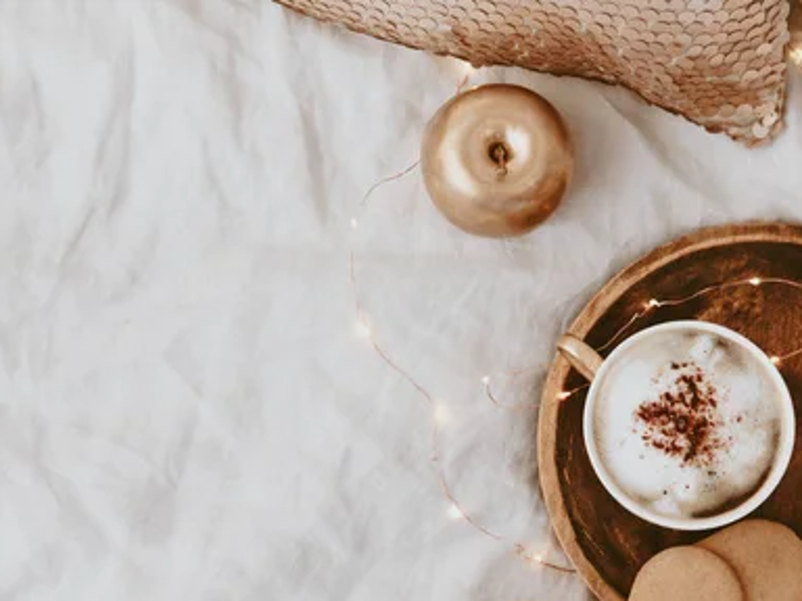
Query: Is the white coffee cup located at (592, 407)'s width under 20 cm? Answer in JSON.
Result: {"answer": true}
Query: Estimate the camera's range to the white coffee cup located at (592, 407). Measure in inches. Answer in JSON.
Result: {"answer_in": 36.2}
